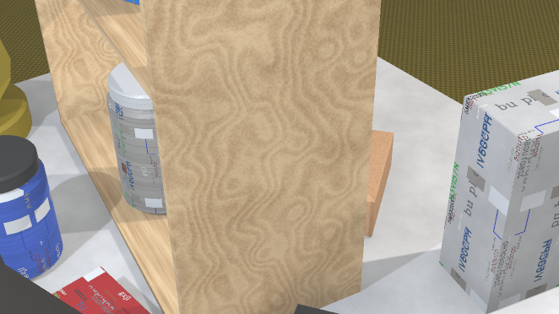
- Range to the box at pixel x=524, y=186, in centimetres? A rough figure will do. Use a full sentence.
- The distance from the camera to the box at pixel x=524, y=186 comes out to 53 centimeters.
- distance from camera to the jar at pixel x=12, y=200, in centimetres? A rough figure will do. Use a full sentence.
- The z-distance from the camera to the jar at pixel x=12, y=200 is 59 centimeters.
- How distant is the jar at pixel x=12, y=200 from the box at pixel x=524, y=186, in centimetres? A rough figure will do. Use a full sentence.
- The actual distance between the box at pixel x=524, y=186 and the jar at pixel x=12, y=200 is close to 39 centimeters.
